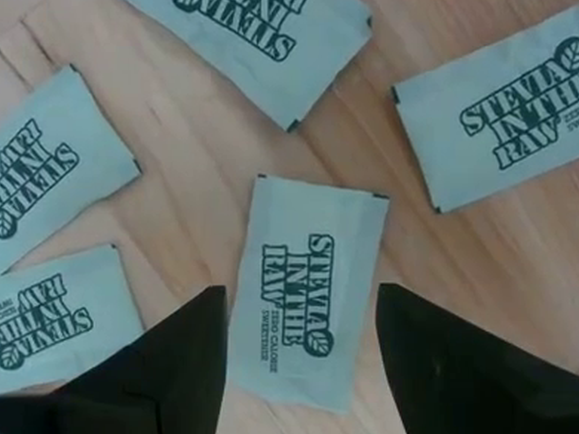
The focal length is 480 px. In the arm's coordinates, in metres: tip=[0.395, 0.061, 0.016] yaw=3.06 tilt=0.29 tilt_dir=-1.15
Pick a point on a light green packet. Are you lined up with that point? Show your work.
Light green packet: pixel (572, 86)
Where the gripper would land: (312, 287)
Gap right in the image ≈ 0.062 m
Gap up in the image ≈ 0.050 m
Image right, in the arm's axes = (cos(yaw), sin(yaw)) = (cos(3.06), sin(3.06)) = (-0.997, 0.082)
Image up, in the arm's axes = (-sin(yaw), cos(yaw)) = (-0.082, -0.997)
Move = gap right × image right + gap up × image up = 0.062 × (-0.997, 0.082) + 0.050 × (-0.082, -0.997) = (-0.066, -0.045) m
Target = tip + move = (0.395, 0.061) + (-0.066, -0.045) = (0.329, 0.016) m
Distance to move = √((-0.066)² + (-0.045)²) = 0.080 m
Lined up (within 0.02 m)? 0.080 ≥ 0.02, so no
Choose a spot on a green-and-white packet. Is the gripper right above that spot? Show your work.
Green-and-white packet: pixel (49, 164)
Where the gripper would land: (312, 287)
Gap right in the image ≈ -0.072 m
Gap up in the image ≈ 0.033 m
Image right, in the arm's axes = (cos(yaw), sin(yaw)) = (cos(3.06), sin(3.06)) = (-0.997, 0.082)
Image up, in the arm's axes = (-sin(yaw), cos(yaw)) = (-0.082, -0.997)
Move = gap right × image right + gap up × image up = -0.072 × (-0.997, 0.082) + 0.033 × (-0.082, -0.997) = (0.069, -0.039) m
Target = tip + move = (0.395, 0.061) + (0.069, -0.039) = (0.464, 0.022) m
Distance to move = √(0.069² + (-0.039)²) = 0.079 m
Lined up (within 0.02 m)? 0.079 ≥ 0.02, so no
